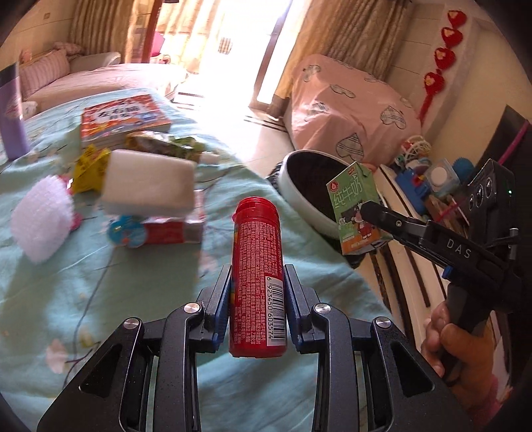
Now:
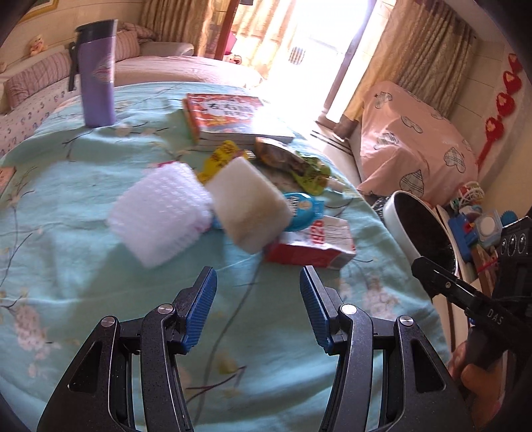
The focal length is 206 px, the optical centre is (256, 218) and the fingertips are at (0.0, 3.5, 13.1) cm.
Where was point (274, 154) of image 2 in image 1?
[143, 144]
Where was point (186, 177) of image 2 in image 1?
[52, 186]
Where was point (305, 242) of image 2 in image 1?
[152, 220]
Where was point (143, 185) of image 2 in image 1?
[24, 200]
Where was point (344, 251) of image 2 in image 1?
[190, 221]
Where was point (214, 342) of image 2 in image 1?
[79, 320]
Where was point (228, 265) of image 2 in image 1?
[90, 253]
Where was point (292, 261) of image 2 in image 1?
[145, 240]
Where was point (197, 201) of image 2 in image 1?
[58, 204]
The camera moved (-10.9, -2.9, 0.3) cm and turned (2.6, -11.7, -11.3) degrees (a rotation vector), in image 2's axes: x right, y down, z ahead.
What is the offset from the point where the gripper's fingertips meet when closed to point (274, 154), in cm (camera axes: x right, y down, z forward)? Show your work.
Match in image 1: (143, 144)
Lens distortion: too large to triangulate
Depth by eye ≈ 26.8 cm
Right of the camera ≈ 2.5 cm
Down from the camera ≈ -8.6 cm
Offset = (right, down, depth) - fingertips = (2.5, -8.6, 26.8) - (0.0, 3.5, 13.1) = (2.5, -12.1, 13.7) cm
Between the fingers? no
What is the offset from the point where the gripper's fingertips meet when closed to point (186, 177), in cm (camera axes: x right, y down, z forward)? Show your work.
Match in image 1: (52, 186)
Lens distortion: too large to triangulate
Depth by eye ≈ 15.6 cm
Right of the camera ≈ -5.6 cm
Down from the camera ≈ -3.3 cm
Offset = (right, down, depth) - fingertips = (-5.6, -3.3, 15.6) - (0.0, 3.5, 13.1) = (-5.6, -6.8, 2.5) cm
Between the fingers? no
